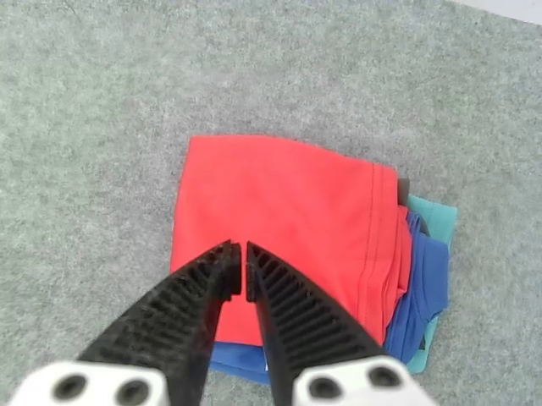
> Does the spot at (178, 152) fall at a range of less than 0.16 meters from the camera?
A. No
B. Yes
A.
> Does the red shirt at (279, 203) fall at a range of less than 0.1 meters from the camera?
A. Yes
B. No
B.
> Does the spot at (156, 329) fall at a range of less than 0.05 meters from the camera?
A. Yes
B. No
B.
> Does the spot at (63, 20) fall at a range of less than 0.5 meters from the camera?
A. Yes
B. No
A.
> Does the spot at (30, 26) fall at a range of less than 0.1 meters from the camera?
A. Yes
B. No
B.
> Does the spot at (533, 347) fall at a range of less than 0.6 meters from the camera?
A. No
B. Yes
B.
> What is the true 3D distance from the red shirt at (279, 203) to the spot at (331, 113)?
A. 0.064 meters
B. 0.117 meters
B.
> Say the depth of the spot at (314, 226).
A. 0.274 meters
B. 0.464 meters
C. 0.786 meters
A.
